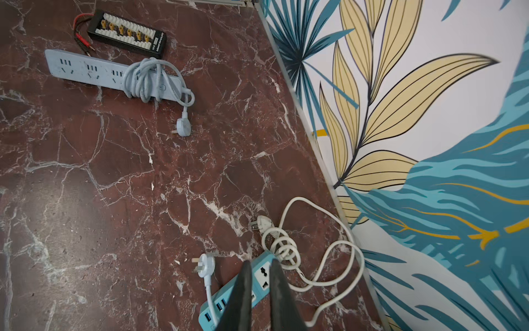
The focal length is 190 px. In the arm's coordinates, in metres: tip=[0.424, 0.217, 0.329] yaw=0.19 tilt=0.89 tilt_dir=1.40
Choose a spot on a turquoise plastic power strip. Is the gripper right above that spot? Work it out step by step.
Turquoise plastic power strip: at (261, 263)
Going straight down, the gripper lands at: (197, 243)
Gap right in the picture ≈ 0.112 m
Gap up in the picture ≈ -0.031 m
Picture right, in the arm's axes = (cos(yaw), sin(yaw)) = (cos(0.19), sin(0.19)) = (0.982, 0.189)
Picture up, in the arm's axes = (-sin(yaw), cos(yaw)) = (-0.189, 0.982)
Move = gap right × picture right + gap up × picture up = 0.112 × (0.982, 0.189) + (-0.031) × (-0.189, 0.982) = (0.116, -0.009) m
Goal = tip + move = (0.424, 0.217) + (0.116, -0.009) = (0.540, 0.208) m
Length of the move = √(0.116² + (-0.009)²) = 0.116 m
Lined up (within 0.02 m)? 0.116 ≥ 0.02, so no
